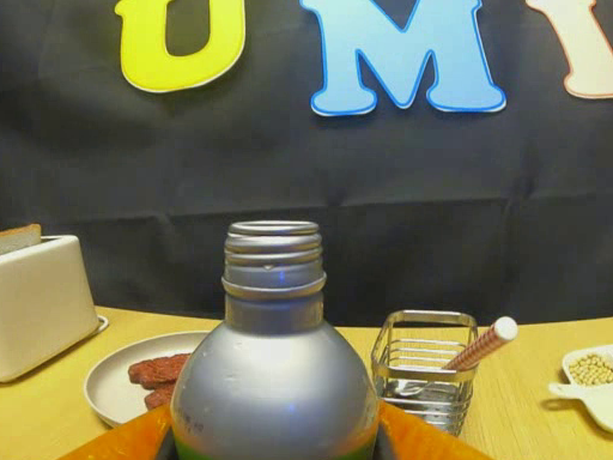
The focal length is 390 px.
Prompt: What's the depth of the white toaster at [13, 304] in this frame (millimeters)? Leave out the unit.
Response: 355

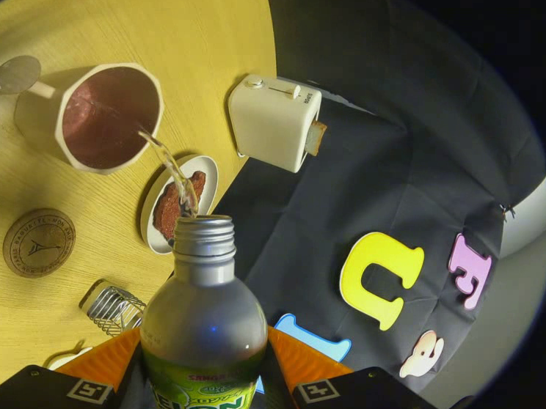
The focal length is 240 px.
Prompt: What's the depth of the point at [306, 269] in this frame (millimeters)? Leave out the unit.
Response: 639

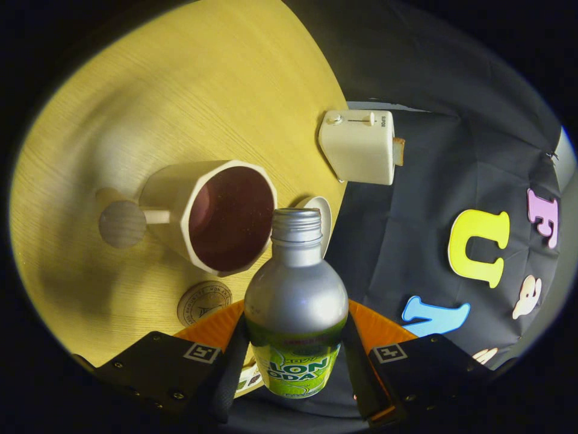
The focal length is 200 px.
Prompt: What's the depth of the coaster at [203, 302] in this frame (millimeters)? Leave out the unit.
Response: 220

